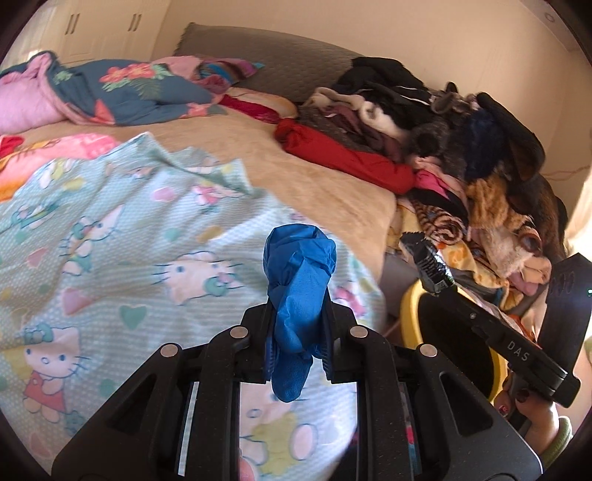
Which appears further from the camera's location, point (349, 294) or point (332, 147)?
point (332, 147)

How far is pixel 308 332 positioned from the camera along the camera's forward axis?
0.295 feet

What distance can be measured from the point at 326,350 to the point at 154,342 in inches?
6.53

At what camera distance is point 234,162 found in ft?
1.312

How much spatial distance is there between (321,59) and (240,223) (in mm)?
1415

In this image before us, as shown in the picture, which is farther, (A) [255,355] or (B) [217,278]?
(B) [217,278]

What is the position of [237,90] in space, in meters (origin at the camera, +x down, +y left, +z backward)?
(-0.916, 0.367, -1.201)

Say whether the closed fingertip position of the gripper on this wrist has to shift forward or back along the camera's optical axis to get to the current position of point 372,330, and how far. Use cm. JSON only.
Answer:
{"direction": "back", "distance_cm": 5.4}

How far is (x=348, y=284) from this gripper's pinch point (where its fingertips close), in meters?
0.173

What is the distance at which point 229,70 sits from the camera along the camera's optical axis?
3.792 feet

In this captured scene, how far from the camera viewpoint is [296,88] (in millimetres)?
1243

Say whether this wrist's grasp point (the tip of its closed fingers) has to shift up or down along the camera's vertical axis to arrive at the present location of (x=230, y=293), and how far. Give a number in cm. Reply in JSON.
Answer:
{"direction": "down", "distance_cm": 2.7}

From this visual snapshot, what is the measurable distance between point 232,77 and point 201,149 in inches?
42.71

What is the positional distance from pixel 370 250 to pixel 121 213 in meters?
0.422

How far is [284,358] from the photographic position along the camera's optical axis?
0.302 ft

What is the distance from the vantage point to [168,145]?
49.3 cm

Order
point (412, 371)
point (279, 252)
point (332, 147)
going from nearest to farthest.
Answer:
point (412, 371), point (279, 252), point (332, 147)

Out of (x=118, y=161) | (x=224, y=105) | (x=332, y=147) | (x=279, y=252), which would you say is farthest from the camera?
(x=224, y=105)

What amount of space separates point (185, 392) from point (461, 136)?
3.347 feet

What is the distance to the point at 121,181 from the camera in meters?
0.259

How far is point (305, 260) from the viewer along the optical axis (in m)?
0.107

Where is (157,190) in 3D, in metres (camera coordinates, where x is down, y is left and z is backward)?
(-0.068, 0.207, -0.292)

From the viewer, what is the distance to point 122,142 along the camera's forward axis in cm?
44.3

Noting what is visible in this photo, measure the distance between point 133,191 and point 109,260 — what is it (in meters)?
0.114

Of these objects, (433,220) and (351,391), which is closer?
(351,391)

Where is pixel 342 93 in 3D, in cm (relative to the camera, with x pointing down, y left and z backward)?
(-61.0, -20.0, -83.1)

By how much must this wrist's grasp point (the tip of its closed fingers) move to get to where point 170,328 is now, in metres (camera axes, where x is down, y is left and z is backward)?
(0.050, 0.115, -0.044)
